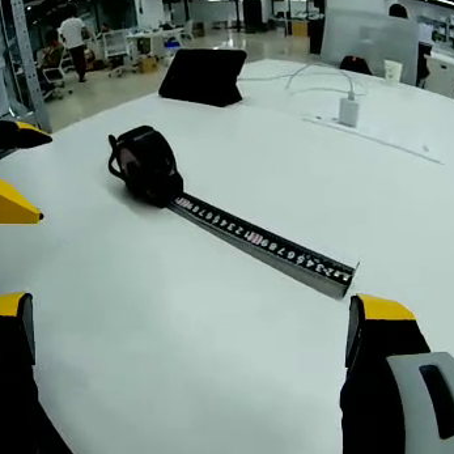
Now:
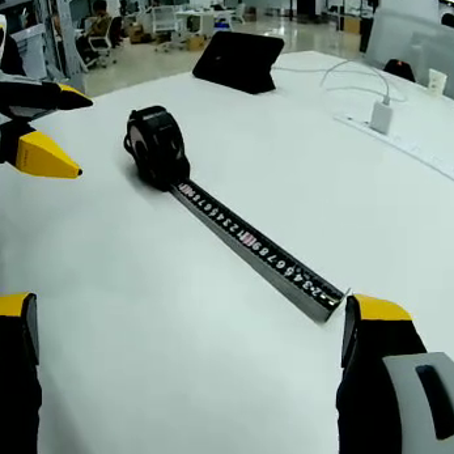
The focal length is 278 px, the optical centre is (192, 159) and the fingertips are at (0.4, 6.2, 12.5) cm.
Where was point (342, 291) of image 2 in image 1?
[351, 266]
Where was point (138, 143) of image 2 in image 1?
[129, 164]
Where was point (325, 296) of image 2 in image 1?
[338, 274]
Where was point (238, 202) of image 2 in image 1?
[237, 207]
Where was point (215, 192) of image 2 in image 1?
[211, 201]
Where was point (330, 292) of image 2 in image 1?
[342, 269]
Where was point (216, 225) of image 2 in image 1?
[221, 231]
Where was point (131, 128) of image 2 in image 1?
[120, 151]
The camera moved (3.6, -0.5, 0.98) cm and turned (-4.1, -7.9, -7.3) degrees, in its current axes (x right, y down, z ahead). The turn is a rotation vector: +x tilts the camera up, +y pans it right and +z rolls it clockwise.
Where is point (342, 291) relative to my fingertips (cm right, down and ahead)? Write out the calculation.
Same point in image 1: (351, 266)
Lens distortion: significant, but it mostly cancels in the depth
Without the rotation = (351, 266) rotated by (4.1, 7.9, 7.3) degrees = (386, 275)
Parallax in x = 386 − 342 = 44 px
Pixels from centre = 386 − 192 = 194 px
Depth = (focal length × move right − pixels from centre × move ahead) ÷ parallax = (278 × 3.6 − 194 × 0.98) ÷ 44 = (1000.8 − 190.12) ÷ 44 = 810.68 ÷ 44 = 18.4 cm
Right of the camera ≈ 12.2 cm
Down from the camera ≈ 10.7 cm
Offset = (right, down, depth) − fingertips = (12.2, 10.7, 18.4) − (0.4, 6.2, 12.5) = (11.8, 4.5, 5.9) cm
Between the fingers? no
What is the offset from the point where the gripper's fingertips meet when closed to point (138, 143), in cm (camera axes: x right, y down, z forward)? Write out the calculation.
Same point in image 1: (129, 164)
Lens distortion: small
Without the rotation = (129, 164) rotated by (4.1, 7.9, 7.3) degrees = (169, 139)
Parallax in x = 169 − 138 = 31 px
Pixels from centre = 169 − 192 = -23 px
Depth = (focal length × move right − pixels from centre × move ahead) ÷ parallax = (278 × 3.6 − (-23) × 0.98) ÷ 31 = (1000.8 − (-22.54)) ÷ 31 = 1023.34 ÷ 31 = 33.0 cm
Right of the camera ≈ -6.5 cm
Down from the camera ≈ -2.0 cm
Offset = (right, down, depth) − fingertips = (-6.5, -2.0, 33.0) − (0.4, 6.2, 12.5) = (-6.9, -8.2, 20.5) cm
Between the fingers? no
